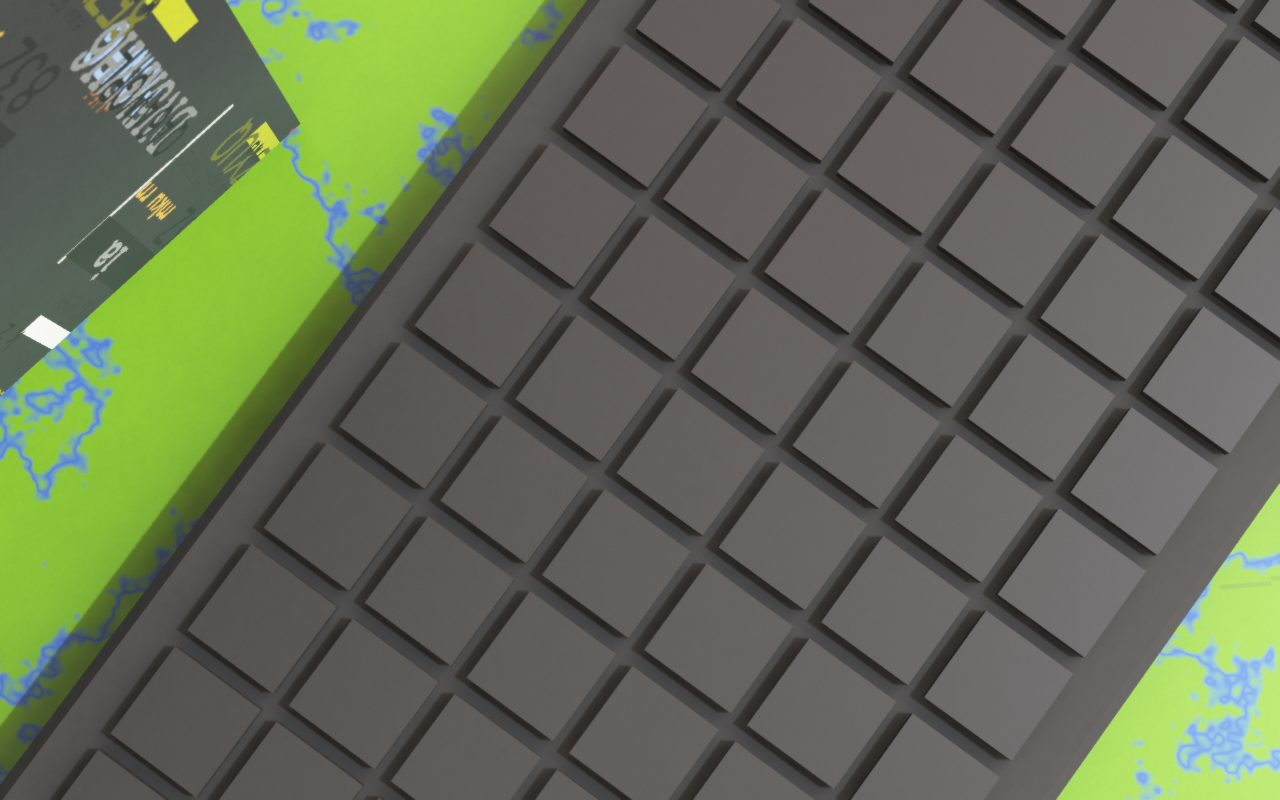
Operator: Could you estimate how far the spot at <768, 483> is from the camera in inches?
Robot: 15.5
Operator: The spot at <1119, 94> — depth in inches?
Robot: 15.9
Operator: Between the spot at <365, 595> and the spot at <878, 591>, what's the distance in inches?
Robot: 3.0
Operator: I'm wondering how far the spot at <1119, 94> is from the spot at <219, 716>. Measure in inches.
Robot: 6.6
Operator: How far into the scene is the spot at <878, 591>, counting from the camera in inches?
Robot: 15.5
